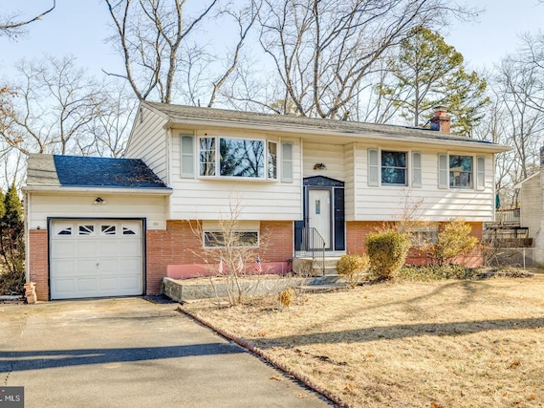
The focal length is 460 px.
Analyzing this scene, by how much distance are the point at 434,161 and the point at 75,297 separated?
12609mm

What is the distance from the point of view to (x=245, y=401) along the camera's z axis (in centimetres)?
505

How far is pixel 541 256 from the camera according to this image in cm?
2100

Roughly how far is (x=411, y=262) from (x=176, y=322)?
9.96 meters

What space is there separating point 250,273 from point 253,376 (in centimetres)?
816

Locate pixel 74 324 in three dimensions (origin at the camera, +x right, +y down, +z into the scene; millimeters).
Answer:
(-3931, 2392, 9064)

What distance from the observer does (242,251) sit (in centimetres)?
1222

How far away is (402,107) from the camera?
30439 millimetres

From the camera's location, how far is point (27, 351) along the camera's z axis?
278 inches

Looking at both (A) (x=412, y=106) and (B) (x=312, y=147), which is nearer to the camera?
(B) (x=312, y=147)

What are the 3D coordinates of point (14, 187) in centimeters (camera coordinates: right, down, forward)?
(-935, -59, 1655)

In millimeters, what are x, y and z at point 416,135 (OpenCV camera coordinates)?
(5366, -2561, 17208)

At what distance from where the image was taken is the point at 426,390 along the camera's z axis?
536 centimetres

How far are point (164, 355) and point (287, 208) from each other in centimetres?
798

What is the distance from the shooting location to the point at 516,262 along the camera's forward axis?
68.7 feet

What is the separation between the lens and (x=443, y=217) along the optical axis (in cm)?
1650

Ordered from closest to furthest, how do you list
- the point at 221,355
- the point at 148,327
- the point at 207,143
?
the point at 221,355 < the point at 148,327 < the point at 207,143

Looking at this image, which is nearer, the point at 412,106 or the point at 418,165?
the point at 418,165

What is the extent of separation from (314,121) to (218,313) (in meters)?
9.27

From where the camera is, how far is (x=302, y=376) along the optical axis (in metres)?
5.72

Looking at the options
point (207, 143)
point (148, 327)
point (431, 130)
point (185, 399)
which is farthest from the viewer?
point (431, 130)

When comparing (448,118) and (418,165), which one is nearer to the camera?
(418,165)

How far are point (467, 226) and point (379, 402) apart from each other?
11378 mm
